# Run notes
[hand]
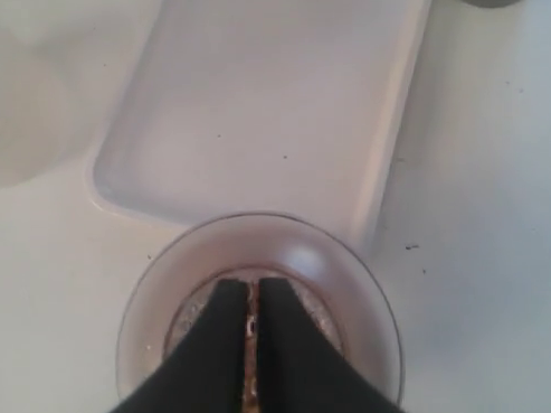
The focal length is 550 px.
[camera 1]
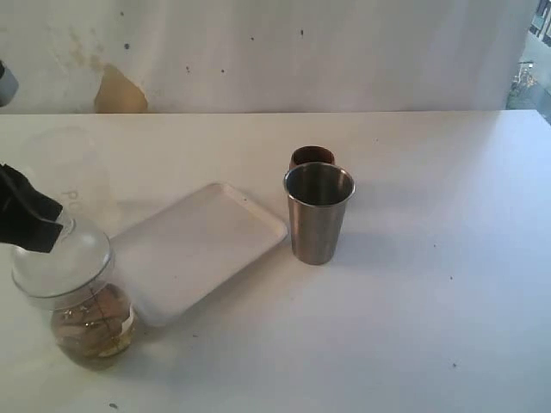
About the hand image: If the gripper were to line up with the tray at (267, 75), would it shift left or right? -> right
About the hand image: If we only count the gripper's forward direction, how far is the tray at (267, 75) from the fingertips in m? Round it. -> ~0.26 metres
